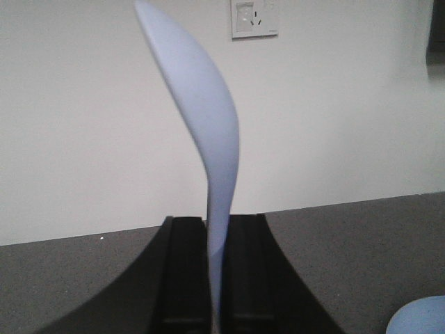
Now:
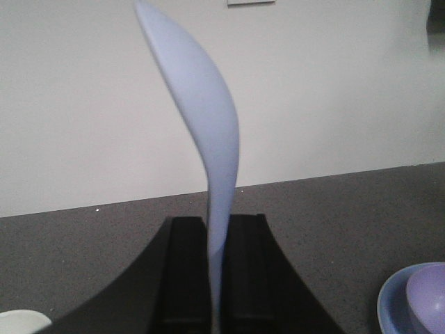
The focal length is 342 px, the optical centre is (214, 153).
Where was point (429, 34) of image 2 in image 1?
[428, 65]
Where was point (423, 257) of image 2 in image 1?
[430, 290]
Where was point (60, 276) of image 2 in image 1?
[63, 307]
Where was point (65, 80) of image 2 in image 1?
[74, 110]
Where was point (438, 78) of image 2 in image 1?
[439, 108]
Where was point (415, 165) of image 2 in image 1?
[420, 194]
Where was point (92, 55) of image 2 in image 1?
[101, 86]
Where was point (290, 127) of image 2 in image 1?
[294, 156]
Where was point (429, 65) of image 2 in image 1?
[430, 96]
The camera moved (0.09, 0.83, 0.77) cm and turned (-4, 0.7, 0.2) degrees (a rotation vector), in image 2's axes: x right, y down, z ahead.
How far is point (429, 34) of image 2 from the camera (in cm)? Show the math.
Match in image 1: (428, 65)
Lens distortion: small
Without the rotation = (428, 65) rotated by (4, -0.7, -0.2) degrees = (426, 39)
Shift in y = 39 - 34 = 5 px, too small to triangulate
Estimated depth ≈ 66.5 cm
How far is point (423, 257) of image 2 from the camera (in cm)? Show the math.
Match in image 1: (430, 290)
Lens distortion: small
Without the rotation = (430, 290) rotated by (4, -0.7, -0.2) degrees = (419, 261)
Shift in x = 419 - 423 = -4 px, too small to triangulate
Estimated depth ≈ 51.3 cm
